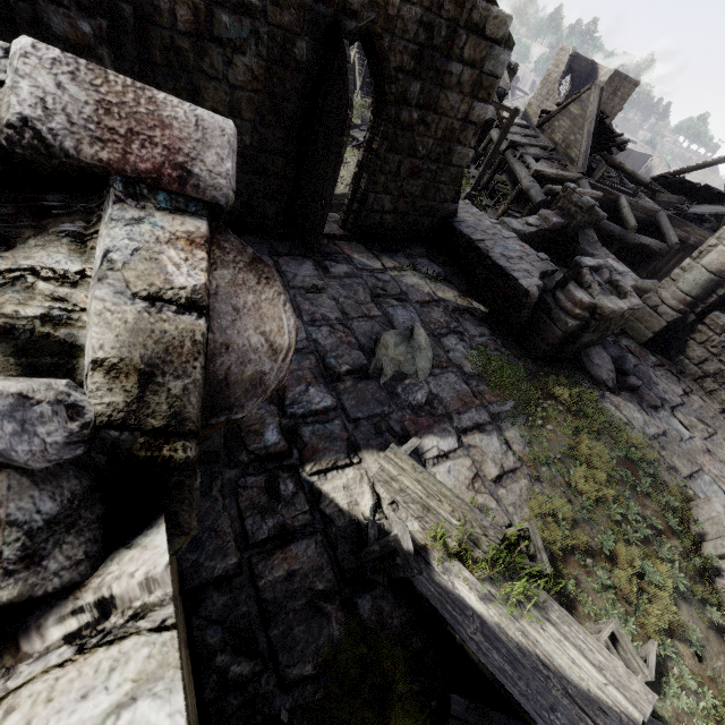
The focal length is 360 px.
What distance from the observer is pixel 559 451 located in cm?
655

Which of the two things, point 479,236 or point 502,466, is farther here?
point 479,236

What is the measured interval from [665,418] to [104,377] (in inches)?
445

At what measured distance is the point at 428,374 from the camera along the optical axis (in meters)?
7.03

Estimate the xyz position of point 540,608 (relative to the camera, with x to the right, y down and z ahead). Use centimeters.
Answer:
(213, 294, 432)

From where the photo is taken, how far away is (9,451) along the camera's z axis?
28.2 inches

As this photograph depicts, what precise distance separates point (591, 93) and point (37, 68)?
25.0m

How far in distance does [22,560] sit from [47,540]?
49 millimetres

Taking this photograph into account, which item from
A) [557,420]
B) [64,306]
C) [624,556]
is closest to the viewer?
[64,306]

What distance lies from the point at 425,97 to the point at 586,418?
7.56m

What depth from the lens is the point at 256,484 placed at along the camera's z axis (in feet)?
15.1

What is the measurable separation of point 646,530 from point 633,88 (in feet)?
153

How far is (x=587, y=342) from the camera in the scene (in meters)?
8.45

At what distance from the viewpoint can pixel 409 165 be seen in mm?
8727

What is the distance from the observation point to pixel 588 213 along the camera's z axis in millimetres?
12477

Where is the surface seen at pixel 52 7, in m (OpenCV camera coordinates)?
(-3.76, -4.31, 4.40)

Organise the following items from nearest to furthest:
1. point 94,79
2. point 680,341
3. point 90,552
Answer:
point 90,552 < point 94,79 < point 680,341

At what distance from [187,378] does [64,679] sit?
589mm

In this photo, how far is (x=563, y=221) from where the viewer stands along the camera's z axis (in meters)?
12.6

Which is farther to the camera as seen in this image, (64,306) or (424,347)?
(424,347)

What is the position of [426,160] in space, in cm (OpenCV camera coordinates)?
(155, -490, 879)

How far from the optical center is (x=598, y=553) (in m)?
5.56

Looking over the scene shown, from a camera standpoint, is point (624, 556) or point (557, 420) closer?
point (624, 556)
